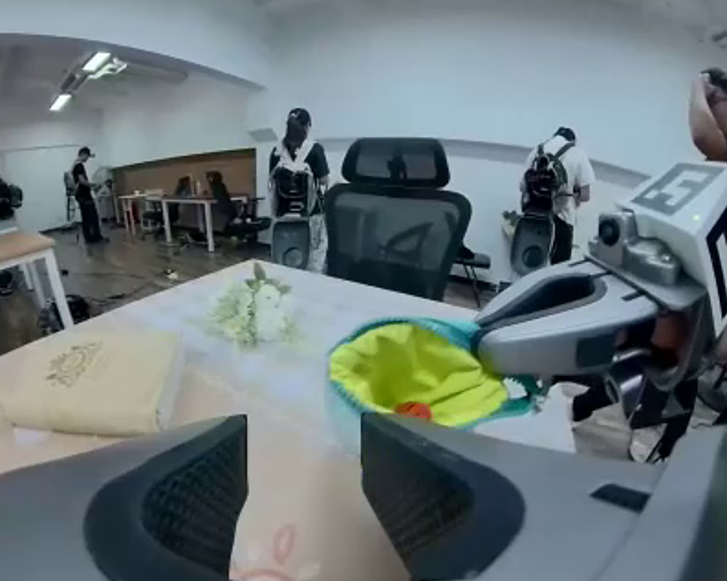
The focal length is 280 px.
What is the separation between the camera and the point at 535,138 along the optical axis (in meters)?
2.429

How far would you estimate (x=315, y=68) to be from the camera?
2.838 m

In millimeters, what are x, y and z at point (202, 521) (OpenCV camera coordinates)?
(-49, 79, 66)

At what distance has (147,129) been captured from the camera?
3629mm

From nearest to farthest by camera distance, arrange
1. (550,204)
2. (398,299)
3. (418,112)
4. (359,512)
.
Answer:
1. (359,512)
2. (398,299)
3. (550,204)
4. (418,112)

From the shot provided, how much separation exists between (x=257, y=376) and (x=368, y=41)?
375.2cm

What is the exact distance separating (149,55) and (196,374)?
3.108 metres

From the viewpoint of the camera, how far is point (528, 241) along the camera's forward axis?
2.119 meters

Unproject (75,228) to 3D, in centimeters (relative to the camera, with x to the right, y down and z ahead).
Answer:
(-533.9, -118.7, 339.8)

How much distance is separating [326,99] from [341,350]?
366.8cm

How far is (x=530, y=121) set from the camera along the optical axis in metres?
2.393

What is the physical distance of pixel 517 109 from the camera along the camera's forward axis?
239.7 cm

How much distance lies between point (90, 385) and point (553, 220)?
101.68 inches

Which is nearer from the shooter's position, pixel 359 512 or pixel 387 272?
pixel 359 512

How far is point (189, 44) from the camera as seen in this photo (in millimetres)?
1808

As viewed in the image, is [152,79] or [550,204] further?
[152,79]

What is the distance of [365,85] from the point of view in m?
2.785

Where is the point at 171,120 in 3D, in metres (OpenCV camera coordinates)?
(-3.157, -2.977, 3.506)

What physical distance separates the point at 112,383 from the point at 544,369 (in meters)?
0.394

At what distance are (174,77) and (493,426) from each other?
18.475 feet

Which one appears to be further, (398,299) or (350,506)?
(398,299)

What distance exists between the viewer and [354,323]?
0.531m

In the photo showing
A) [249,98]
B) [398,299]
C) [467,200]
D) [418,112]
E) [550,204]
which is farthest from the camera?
[249,98]
